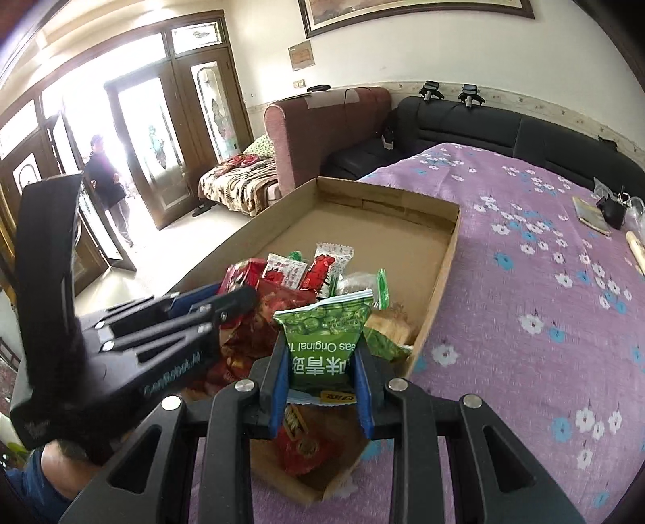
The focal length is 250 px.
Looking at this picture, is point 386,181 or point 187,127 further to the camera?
point 187,127

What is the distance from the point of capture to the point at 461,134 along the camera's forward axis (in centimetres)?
109.4

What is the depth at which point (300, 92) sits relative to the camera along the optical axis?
2.02 meters

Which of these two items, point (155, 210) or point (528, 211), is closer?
point (528, 211)

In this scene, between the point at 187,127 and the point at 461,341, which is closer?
the point at 461,341

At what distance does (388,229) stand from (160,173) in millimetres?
2926

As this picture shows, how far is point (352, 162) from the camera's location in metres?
1.24

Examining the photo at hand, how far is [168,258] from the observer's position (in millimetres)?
1880

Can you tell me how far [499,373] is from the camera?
14.0 centimetres

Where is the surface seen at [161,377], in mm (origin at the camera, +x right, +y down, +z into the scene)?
(-61, 40, 74)

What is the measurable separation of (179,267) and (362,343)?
6.549 ft

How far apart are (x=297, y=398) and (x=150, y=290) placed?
1981 millimetres

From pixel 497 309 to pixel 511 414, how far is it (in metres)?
0.10

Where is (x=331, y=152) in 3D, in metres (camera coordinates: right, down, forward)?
(0.062, -0.710, 1.346)

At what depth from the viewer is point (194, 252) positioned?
1.86 m

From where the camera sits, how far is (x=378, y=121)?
1.46 m

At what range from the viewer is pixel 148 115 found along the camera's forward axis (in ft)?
5.87
